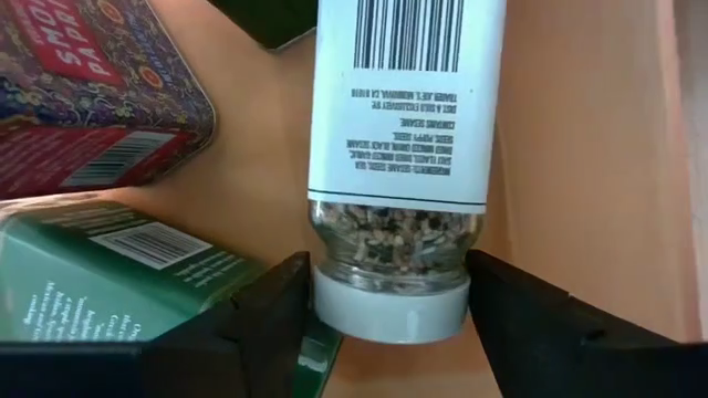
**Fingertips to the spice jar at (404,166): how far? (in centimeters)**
3.9

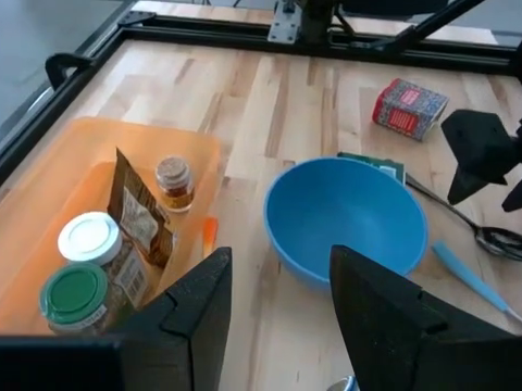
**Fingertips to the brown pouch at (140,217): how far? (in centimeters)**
23.5

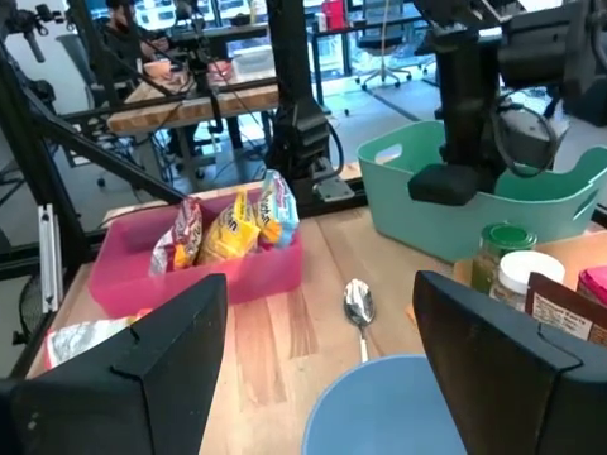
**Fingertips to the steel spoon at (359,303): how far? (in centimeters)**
35.1

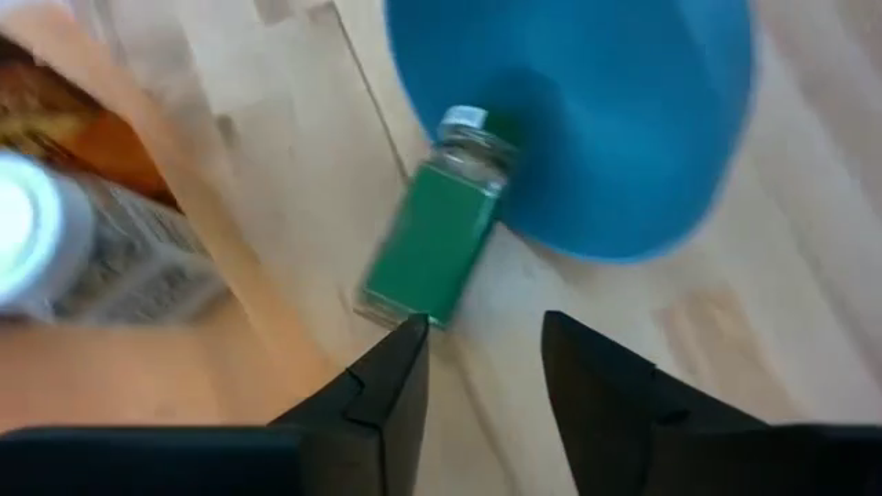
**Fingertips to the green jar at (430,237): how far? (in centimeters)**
8.7

